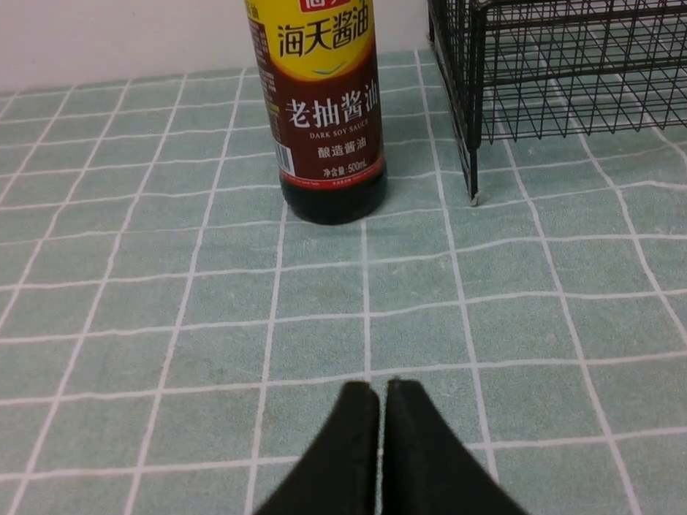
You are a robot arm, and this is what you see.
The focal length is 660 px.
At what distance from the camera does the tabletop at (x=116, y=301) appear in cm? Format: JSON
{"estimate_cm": 33.8}
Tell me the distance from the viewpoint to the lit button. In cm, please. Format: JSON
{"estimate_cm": null}
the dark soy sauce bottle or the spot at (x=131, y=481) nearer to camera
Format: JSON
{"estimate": "spot at (x=131, y=481)"}
